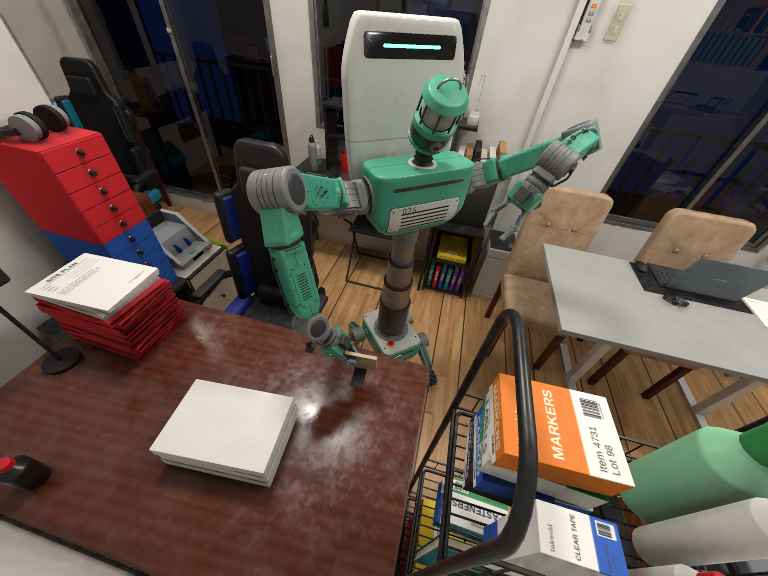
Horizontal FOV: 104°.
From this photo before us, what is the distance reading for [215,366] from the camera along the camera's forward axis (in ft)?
3.44

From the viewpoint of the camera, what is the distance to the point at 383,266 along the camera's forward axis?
8.975ft

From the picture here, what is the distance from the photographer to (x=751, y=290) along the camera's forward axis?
1.43 metres

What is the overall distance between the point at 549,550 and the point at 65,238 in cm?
179.5

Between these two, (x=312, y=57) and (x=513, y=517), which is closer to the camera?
(x=513, y=517)

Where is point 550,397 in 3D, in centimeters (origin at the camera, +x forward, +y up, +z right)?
(45.0, -16.3, 24.8)

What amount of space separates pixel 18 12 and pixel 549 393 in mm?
3831

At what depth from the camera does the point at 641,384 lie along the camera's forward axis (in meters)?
2.06

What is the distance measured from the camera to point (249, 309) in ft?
5.17

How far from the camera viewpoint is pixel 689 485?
0.43 m

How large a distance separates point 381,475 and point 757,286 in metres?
1.91

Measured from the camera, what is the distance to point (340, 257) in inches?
109.41

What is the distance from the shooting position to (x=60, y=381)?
96.9cm

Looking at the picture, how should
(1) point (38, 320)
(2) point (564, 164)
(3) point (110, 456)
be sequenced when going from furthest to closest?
(1) point (38, 320), (3) point (110, 456), (2) point (564, 164)

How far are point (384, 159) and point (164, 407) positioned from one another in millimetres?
1065

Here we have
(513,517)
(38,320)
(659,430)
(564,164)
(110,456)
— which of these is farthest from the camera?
(659,430)

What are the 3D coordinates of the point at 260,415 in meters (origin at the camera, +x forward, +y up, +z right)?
(0.840, -0.354, -0.343)

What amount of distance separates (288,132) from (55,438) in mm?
2224

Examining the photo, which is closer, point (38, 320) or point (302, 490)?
point (302, 490)

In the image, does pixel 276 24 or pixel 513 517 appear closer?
pixel 513 517

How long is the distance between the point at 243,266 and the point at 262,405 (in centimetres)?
80.7

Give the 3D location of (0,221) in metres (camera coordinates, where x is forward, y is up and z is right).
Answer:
(1.142, 0.251, -1.448)

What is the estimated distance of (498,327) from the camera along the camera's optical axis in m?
0.44
